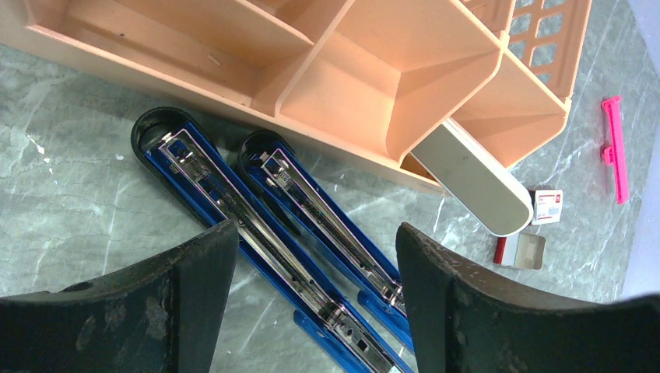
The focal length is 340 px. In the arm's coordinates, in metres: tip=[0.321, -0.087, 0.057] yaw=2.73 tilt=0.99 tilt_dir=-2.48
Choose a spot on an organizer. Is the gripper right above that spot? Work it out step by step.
Organizer: pixel (347, 73)
Spot straight below the gripper: (279, 218)
Error right in the picture ≈ 0.034 m
Error up in the picture ≈ 0.078 m
Picture right, in the arm's axes = (cos(yaw), sin(yaw)) = (cos(2.73), sin(2.73)) = (-0.916, 0.400)
Picture up, in the arm's axes = (-sin(yaw), cos(yaw)) = (-0.400, -0.916)
Move = error right × picture right + error up × picture up = 0.034 × (-0.916, 0.400) + 0.078 × (-0.400, -0.916) = (-0.062, -0.058) m
New position = tip + move = (0.321, -0.087) + (-0.062, -0.058) = (0.259, -0.145) m
Distance to move = √((-0.062)² + (-0.058)²) = 0.085 m
Lined up (within 0.02 m)? 0.085 ≥ 0.02, so no
